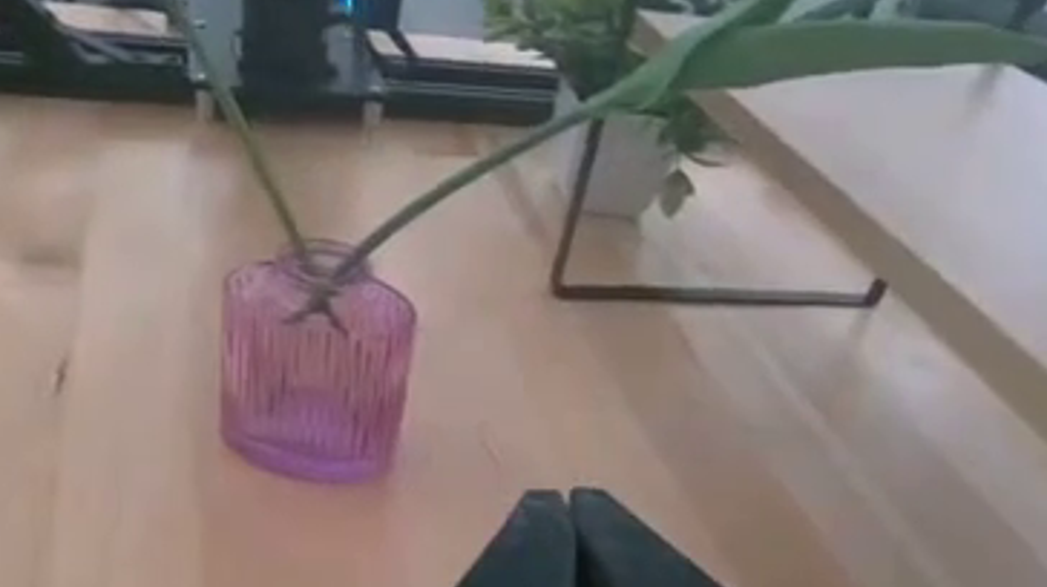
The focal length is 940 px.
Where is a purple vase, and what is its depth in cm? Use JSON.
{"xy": [314, 369], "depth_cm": 31.8}
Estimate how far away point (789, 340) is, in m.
0.49
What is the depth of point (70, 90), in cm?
56.9
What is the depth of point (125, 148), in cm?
52.9
